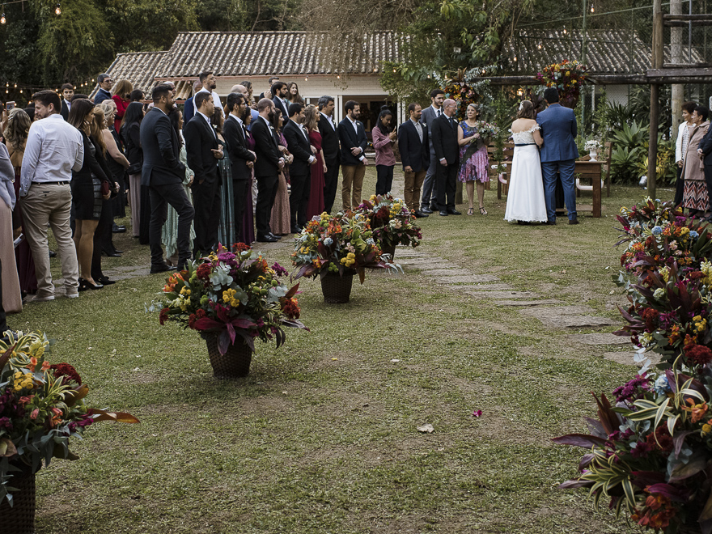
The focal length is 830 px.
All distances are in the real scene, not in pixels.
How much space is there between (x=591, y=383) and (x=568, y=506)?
174 centimetres

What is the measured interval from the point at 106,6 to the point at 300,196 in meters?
26.1

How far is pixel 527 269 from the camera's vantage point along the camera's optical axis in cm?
938

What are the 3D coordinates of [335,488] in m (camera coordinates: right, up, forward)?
(-0.09, -1.00, 3.74)

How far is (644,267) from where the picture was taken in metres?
6.52

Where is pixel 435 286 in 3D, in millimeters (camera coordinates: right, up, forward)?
(818, -204, 8528)

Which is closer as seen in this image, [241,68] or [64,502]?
[64,502]

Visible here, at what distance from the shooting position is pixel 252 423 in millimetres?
4601

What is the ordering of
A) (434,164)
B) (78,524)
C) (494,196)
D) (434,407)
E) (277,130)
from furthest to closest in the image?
(494,196) > (434,164) > (277,130) > (434,407) > (78,524)

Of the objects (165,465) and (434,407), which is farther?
(434,407)

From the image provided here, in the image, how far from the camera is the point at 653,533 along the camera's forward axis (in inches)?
128

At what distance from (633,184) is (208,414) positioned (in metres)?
17.9

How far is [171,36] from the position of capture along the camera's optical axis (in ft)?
126

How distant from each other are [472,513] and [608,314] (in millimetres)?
3985

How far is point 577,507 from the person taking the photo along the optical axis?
3488 mm

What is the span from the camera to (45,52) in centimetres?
3282

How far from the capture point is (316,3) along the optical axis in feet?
92.1

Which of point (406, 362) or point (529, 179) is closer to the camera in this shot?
point (406, 362)

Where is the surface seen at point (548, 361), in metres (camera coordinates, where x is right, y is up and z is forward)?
(1.30, -0.64, 5.62)

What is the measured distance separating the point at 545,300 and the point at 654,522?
5.25 meters

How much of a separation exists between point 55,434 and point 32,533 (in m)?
0.52

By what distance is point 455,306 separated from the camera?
7.52 meters

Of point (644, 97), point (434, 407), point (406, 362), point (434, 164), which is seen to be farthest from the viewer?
point (644, 97)
